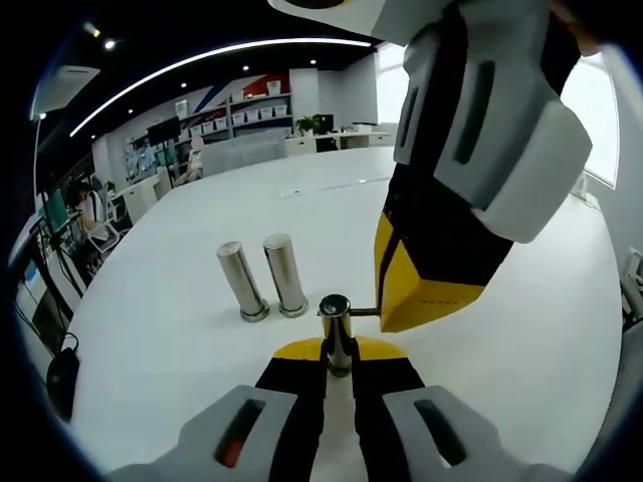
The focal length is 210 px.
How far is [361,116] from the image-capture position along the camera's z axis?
13.531 feet

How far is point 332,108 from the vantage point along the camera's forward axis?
4.566 m

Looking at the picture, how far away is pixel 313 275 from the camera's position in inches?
8.08

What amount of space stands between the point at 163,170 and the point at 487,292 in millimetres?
4116

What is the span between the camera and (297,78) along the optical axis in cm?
392.6

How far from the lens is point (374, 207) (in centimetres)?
33.7

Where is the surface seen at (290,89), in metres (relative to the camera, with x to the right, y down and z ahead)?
(-1.067, -3.690, 3.980)

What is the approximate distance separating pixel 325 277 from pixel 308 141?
282.0cm

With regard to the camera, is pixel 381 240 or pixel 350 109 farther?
pixel 350 109

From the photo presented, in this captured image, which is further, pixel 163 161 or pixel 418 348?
pixel 163 161

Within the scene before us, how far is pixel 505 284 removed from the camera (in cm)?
16.4

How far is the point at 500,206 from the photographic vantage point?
0.032 metres

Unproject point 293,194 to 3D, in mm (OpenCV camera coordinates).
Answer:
(-87, -106, 427)

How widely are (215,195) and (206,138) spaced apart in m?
4.823

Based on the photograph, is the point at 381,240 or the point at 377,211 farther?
the point at 377,211

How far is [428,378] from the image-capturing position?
0.352 feet

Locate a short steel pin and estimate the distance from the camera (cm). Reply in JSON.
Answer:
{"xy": [334, 319], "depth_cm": 8.6}

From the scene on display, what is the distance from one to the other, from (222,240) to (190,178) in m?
3.960
